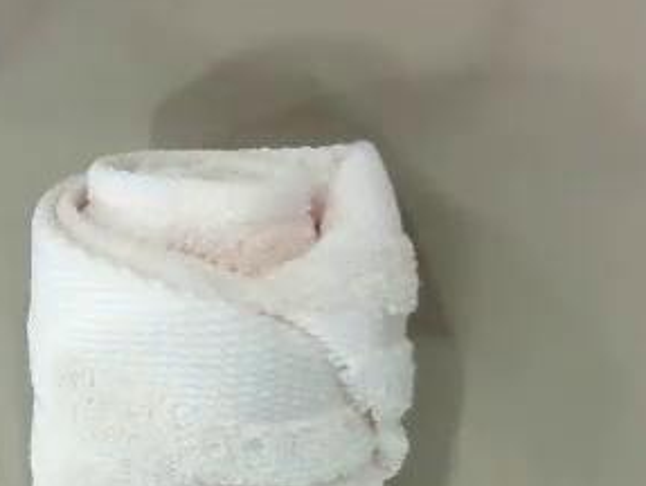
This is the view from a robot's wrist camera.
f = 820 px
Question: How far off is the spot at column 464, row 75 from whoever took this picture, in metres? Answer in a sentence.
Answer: Looking through the camera, the spot at column 464, row 75 is about 0.177 metres away.

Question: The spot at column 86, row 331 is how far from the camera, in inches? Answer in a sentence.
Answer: The estimated depth of the spot at column 86, row 331 from the camera is 5.3 inches.

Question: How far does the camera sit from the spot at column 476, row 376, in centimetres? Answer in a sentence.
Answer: The spot at column 476, row 376 sits 19.2 centimetres from the camera.

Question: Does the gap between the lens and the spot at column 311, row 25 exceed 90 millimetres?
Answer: yes

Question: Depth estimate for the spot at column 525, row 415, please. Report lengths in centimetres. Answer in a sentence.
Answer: In this image, the depth of the spot at column 525, row 415 is roughly 19.2 centimetres.

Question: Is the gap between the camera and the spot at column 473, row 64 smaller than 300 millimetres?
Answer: yes

